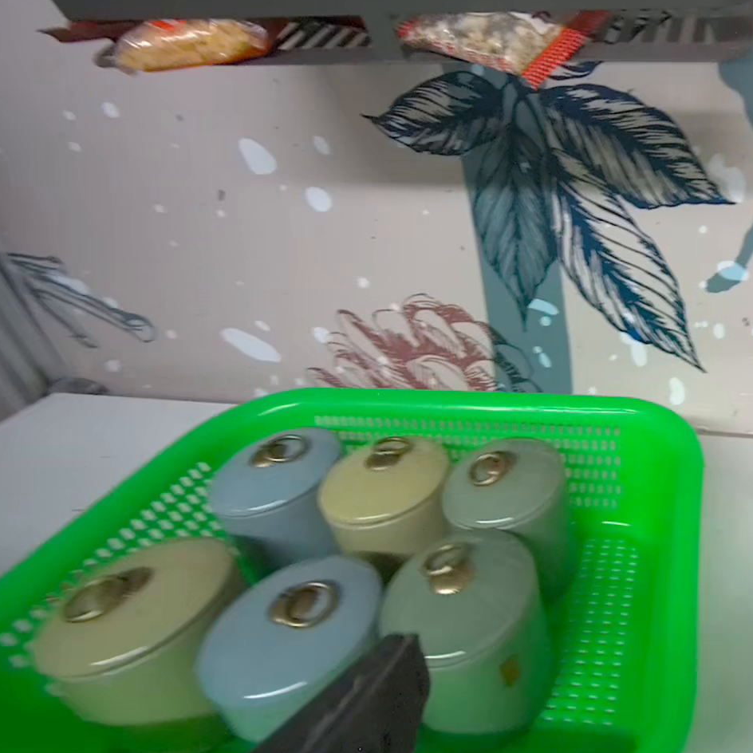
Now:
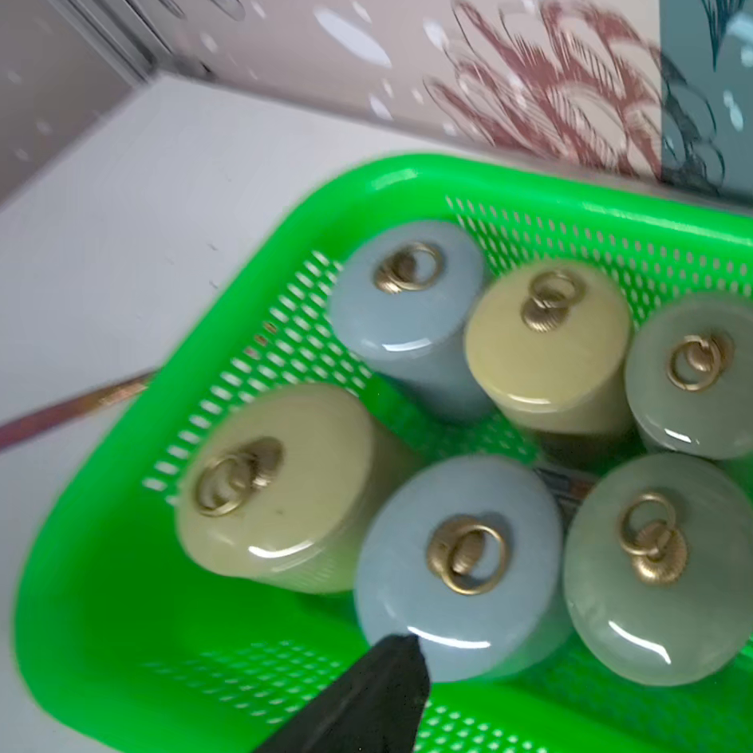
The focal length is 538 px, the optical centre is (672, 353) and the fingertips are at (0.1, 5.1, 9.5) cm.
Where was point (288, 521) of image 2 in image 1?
[145, 620]
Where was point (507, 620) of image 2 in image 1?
[332, 644]
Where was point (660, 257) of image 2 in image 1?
[476, 430]
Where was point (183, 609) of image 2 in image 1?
[13, 740]
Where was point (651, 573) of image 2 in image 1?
[445, 588]
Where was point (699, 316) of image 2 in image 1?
[494, 448]
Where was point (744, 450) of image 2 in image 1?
[523, 520]
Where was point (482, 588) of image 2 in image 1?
[312, 622]
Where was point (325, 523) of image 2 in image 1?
[178, 621]
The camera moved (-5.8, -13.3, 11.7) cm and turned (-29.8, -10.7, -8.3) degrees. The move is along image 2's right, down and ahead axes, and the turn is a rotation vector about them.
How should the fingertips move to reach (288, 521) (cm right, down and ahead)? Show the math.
Match in image 1: (145, 620)
Lens distortion: small
Corrected for the turn = (145, 620) rotated by (29.8, 10.7, 8.3) degrees = (332, 252)
Parallax in y = 252 − 521 = -269 px
Pixels from centre = 252 − 353 = -101 px
Depth = (focal length × move down − pixels from centre × move ahead) / parallax = (538 × (-13.3) − (-101) × 11.7) / (-269) = (-7155.4 − (-1181.7)) / (-269) = -5973.7 / (-269) = 22.2 cm
Right of the camera ≈ -15.9 cm
Down from the camera ≈ 6.5 cm
Offset = (right, down, depth) − fingertips = (-15.9, 6.5, 22.2) − (0.1, 5.1, 9.5) = (-16.0, 1.4, 12.7) cm
If I closed now, would that point be between the fingertips? no
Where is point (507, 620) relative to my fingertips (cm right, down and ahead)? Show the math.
Match in image 1: (332, 644)
Lens distortion: small
Corrected for the turn = (332, 644) rotated by (29.8, 10.7, 8.3) degrees = (472, 295)
Parallax in y = 295 − 620 = -325 px
Pixels from centre = 295 − 353 = -58 px
Depth = (focal length × move down − pixels from centre × move ahead) / parallax = (538 × (-13.3) − (-58) × 11.7) / (-325) = (-7155.4 − (-678.6)) / (-325) = -6476.8 / (-325) = 19.9 cm
Right of the camera ≈ -6.1 cm
Down from the camera ≈ 9.2 cm
Offset = (right, down, depth) − fingertips = (-6.1, 9.2, 19.9) − (0.1, 5.1, 9.5) = (-6.2, 4.1, 10.4) cm
If I closed now, would that point be between the fingertips? no
